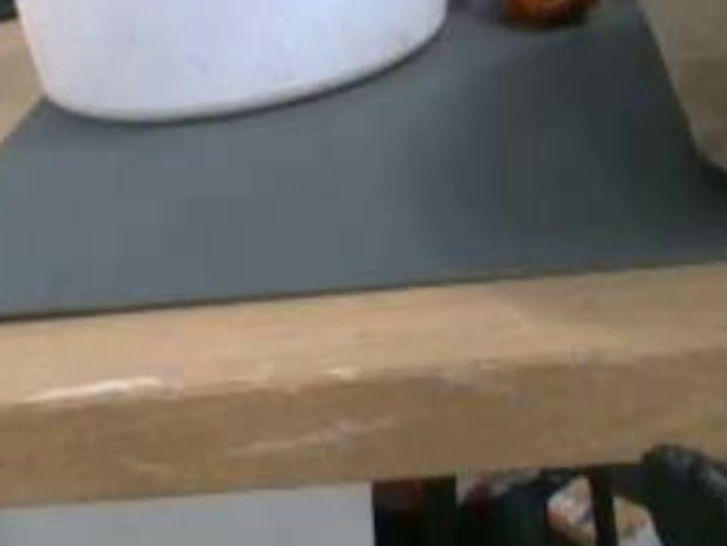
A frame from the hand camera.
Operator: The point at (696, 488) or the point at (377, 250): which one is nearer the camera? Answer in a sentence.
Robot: The point at (696, 488) is closest.
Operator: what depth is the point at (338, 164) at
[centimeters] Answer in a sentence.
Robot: That's 29.9 centimeters.
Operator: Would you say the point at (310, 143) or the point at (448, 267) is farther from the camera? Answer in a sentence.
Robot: The point at (310, 143) lies farther out.
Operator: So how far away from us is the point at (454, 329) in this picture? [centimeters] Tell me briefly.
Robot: Estimated at 21.0 centimeters.
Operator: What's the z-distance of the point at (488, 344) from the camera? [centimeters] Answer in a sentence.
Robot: It's about 20.4 centimeters away.
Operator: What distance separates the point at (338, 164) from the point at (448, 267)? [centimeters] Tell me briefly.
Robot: 7.6 centimeters or so.
